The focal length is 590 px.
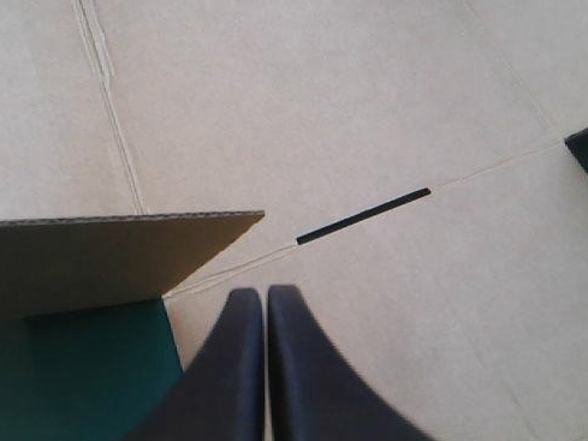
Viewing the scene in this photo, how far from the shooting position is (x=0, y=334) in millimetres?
242

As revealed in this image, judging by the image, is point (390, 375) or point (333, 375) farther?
point (390, 375)

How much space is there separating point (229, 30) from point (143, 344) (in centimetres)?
16.8

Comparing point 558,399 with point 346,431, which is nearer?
point 346,431

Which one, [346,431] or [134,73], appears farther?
[134,73]

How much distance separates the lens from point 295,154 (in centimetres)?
28.2

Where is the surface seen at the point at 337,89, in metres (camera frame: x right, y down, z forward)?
(0.022, -0.066, 0.298)

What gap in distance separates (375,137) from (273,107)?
5.2 centimetres

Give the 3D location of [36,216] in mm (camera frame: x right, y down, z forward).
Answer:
(-116, -2, 265)

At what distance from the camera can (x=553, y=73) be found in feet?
1.007

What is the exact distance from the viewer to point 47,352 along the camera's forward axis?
24.1cm

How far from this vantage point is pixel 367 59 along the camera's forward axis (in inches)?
12.06

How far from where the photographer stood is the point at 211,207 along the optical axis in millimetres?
270

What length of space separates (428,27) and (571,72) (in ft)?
0.244

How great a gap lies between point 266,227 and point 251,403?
0.618 ft

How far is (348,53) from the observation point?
1.008 feet

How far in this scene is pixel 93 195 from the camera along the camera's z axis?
269 millimetres

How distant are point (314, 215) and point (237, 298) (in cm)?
16.0

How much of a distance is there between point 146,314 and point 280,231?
0.068 m

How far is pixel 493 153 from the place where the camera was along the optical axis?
0.287 m

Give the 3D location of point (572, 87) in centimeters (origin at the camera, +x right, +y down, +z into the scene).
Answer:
(13.9, -6.7, 30.4)
